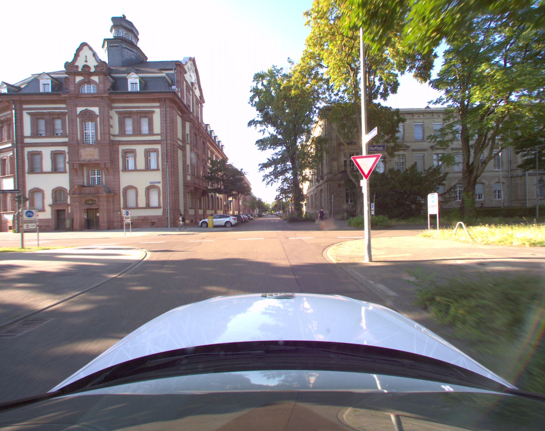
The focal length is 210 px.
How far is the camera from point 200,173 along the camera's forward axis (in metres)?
31.3

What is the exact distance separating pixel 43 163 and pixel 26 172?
7.41ft

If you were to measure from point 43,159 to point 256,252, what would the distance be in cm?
3130

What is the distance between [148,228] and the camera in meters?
23.9

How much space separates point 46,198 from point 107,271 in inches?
1110

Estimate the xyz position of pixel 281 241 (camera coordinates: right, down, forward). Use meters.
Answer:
(0.50, 1.36, 10.93)

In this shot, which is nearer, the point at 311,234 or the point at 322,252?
the point at 322,252

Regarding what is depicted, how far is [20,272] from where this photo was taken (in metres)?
6.00

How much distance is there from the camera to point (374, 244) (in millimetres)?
9585

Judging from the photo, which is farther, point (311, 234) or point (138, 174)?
point (138, 174)

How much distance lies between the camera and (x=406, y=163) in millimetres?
33149

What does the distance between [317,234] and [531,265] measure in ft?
32.1

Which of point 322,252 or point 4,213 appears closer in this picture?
point 322,252

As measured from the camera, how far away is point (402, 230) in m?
15.4

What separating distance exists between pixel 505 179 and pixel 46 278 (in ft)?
171

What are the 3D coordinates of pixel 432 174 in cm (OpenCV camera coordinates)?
(1732, -441, 2230)

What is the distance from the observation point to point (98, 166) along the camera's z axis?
2412 cm

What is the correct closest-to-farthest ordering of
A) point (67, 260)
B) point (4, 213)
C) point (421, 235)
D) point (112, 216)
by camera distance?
point (67, 260) < point (421, 235) < point (112, 216) < point (4, 213)

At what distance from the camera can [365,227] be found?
18.2 meters

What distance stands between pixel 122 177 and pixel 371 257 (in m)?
27.6

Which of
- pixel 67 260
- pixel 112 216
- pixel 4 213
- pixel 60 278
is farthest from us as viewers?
pixel 4 213

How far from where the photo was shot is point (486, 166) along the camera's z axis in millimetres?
18832

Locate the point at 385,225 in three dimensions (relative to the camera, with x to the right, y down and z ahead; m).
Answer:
(9.95, 0.88, 18.27)
